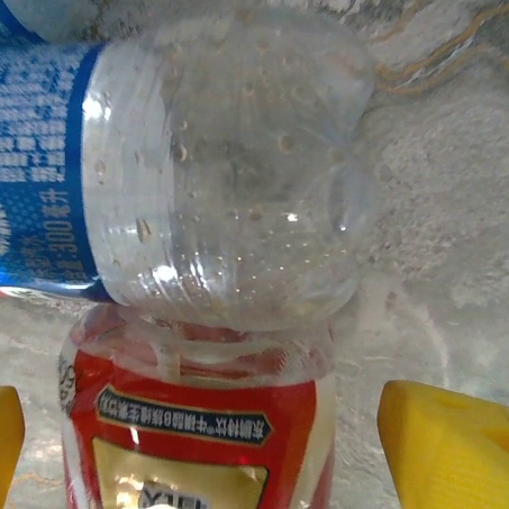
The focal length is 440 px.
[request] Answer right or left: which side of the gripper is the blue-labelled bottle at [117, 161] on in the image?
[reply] left
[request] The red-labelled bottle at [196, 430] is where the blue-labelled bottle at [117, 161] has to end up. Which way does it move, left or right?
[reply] right
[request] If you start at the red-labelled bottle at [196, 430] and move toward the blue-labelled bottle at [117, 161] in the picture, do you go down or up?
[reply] up
